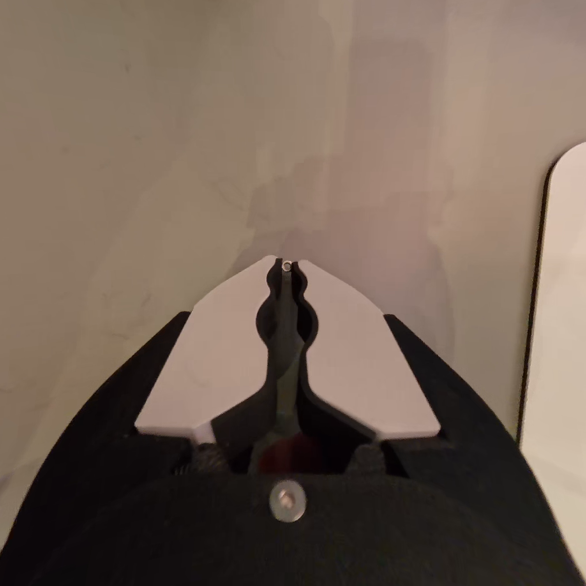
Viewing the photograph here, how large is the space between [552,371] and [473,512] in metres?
0.136

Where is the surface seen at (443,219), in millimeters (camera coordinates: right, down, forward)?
(76, -38, 159)

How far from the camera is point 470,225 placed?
0.522ft

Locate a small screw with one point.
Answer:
(286, 265)

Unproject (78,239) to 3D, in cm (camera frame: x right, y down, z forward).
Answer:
(-10.5, -2.7, 15.0)

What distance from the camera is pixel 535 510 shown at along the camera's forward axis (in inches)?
2.17

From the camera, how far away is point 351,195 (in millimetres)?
158

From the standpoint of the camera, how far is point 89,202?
0.152m

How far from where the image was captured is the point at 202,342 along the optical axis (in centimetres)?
8.5

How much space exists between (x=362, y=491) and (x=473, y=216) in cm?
15.2

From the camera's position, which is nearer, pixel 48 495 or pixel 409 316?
pixel 48 495

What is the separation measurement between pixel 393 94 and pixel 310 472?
0.193 metres

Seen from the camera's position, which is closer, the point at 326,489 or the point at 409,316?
the point at 326,489

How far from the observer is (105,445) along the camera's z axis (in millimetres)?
62

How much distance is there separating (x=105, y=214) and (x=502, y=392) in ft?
0.688

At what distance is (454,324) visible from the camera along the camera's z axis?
0.507ft

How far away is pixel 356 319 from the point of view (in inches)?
3.71
